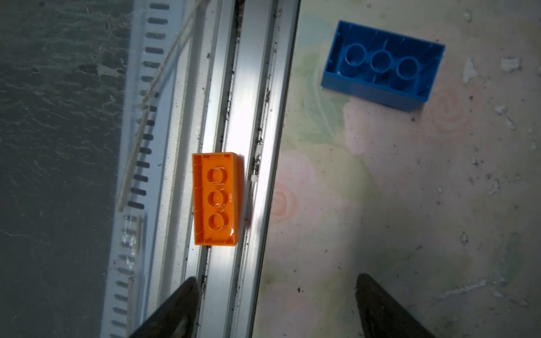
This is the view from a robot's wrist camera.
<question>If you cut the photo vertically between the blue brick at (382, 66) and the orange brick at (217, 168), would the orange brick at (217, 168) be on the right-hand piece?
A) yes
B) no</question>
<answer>B)</answer>
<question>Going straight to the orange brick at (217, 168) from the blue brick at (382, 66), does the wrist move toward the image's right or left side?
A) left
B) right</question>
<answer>A)</answer>
